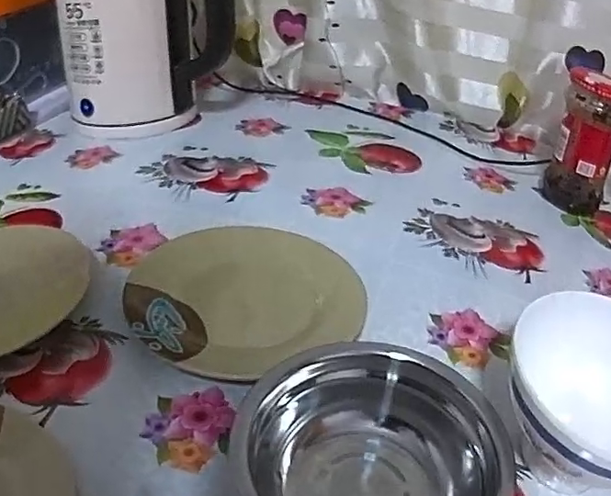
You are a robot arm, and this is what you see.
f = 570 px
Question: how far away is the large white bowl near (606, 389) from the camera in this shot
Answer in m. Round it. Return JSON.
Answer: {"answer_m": 0.27}

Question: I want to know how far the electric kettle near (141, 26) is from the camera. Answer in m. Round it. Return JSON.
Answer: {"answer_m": 0.52}

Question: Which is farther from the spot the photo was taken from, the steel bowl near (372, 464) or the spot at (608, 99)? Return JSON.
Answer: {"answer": "spot at (608, 99)"}

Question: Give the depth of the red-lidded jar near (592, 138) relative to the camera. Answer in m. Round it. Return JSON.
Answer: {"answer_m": 0.48}

